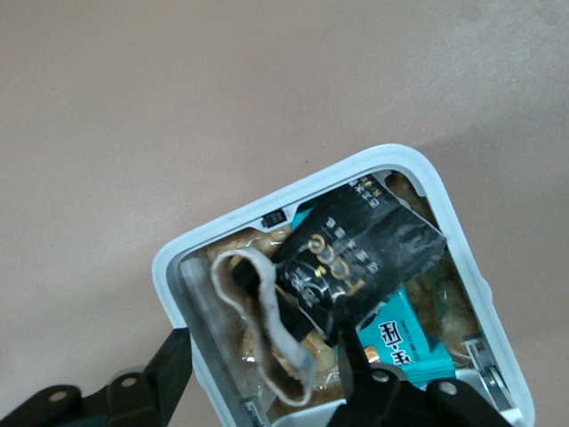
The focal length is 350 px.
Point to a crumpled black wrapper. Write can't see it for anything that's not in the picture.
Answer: <355, 257>
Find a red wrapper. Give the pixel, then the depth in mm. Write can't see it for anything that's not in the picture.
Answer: can't see it
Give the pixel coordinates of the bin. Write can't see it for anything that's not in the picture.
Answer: <267, 374>
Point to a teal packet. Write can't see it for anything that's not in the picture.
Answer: <404, 338>
